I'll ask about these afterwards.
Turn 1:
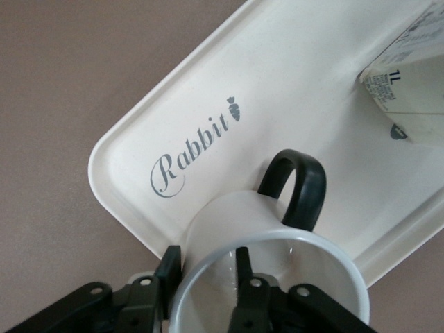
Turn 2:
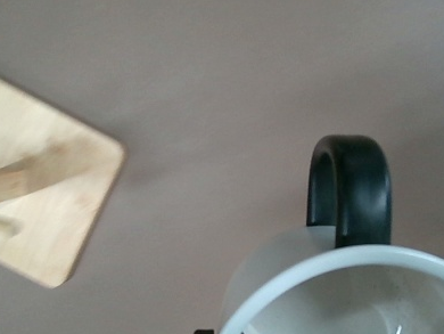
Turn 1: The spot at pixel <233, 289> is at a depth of 19 centimeters.
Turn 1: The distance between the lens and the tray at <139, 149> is 19 centimeters.
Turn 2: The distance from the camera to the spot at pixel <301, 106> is 41 centimeters.
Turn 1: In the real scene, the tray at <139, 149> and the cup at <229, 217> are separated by 8 centimeters, point to point.
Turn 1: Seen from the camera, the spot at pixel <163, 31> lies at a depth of 18 centimeters.
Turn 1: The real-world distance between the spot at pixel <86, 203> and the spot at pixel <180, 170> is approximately 7 centimeters.
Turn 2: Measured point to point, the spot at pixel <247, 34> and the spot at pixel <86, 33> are 15 centimeters apart.
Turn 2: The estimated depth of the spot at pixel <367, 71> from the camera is 40 centimeters.
